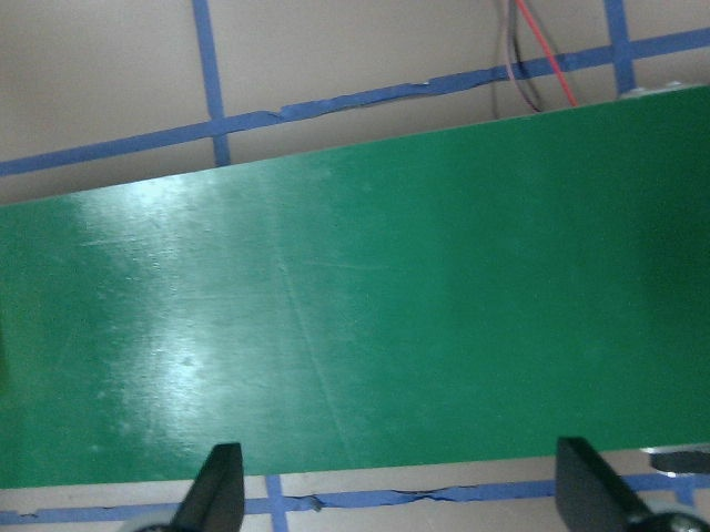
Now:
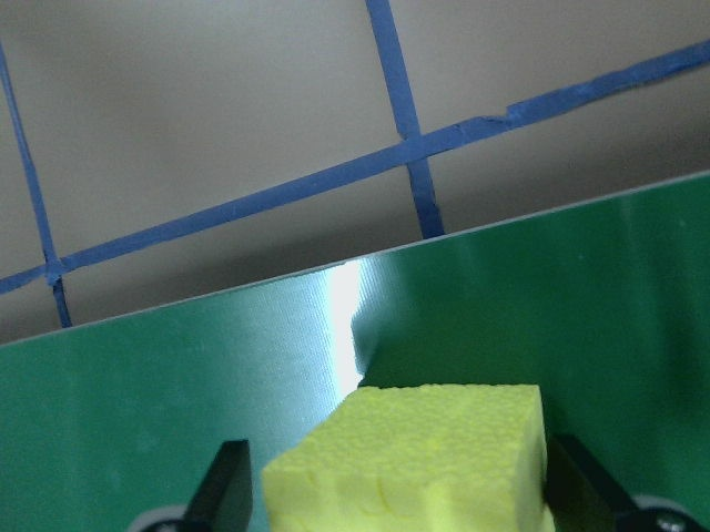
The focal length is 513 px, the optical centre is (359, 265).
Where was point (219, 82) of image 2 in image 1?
[78, 56]
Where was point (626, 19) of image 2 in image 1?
[354, 64]
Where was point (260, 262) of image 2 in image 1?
hidden
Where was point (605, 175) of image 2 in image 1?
hidden
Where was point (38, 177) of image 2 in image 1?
out of view
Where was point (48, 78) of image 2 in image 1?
out of view
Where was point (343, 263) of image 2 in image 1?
[145, 183]
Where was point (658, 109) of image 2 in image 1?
[367, 122]
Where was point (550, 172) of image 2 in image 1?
hidden
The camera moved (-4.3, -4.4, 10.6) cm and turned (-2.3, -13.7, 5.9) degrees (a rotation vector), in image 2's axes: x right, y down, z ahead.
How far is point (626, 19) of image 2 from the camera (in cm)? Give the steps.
In image 1: (354, 64)
Lens distortion: small
Corrected for the turn = (354, 64) rotated by (2.3, 13.7, -5.9) degrees = (457, 30)
Parallax in x = 457 - 626 = -169 px
Pixels from centre = 457 - 359 = 98 px
Depth = (focal length × move right - pixels from centre × move ahead) / parallax = (513 × (-4.3) - 98 × 10.6) / (-169) = (-2205.9 - 1038.8) / (-169) = -3244.7 / (-169) = 19.2 cm
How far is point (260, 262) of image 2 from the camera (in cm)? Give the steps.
In image 1: hidden, so can't triangulate
Depth by eye ≈ 26.3 cm
